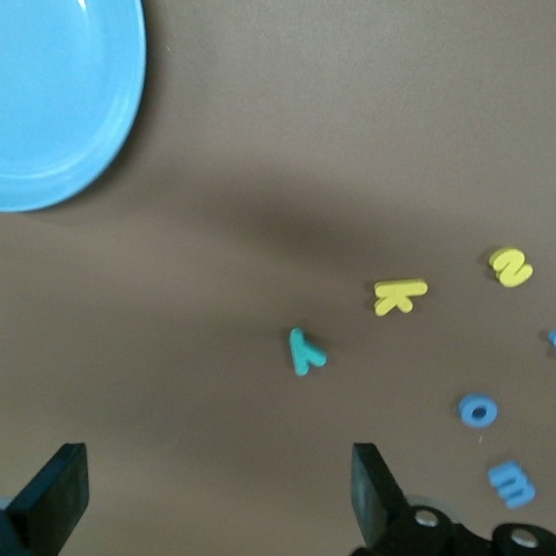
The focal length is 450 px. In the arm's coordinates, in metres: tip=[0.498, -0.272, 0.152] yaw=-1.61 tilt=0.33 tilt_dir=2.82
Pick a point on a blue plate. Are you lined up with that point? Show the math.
Blue plate: at (7, 99)
Where the gripper would land: (254, 282)
Offset right in the image ≈ -0.148 m
Offset up in the image ≈ 0.120 m
Image right, in the arm's axes = (cos(yaw), sin(yaw)) = (cos(-1.61), sin(-1.61)) = (-0.039, -0.999)
Image up, in the arm's axes = (-sin(yaw), cos(yaw)) = (0.999, -0.039)
Move = offset right × image right + offset up × image up = -0.148 × (-0.039, -0.999) + 0.120 × (0.999, -0.039) = (0.126, 0.143) m
Goal = tip + move = (0.498, -0.272) + (0.126, 0.143) = (0.624, -0.129) m
Distance to move = √(0.126² + 0.143²) = 0.191 m
Lined up (within 0.02 m)? 0.191 ≥ 0.02, so no
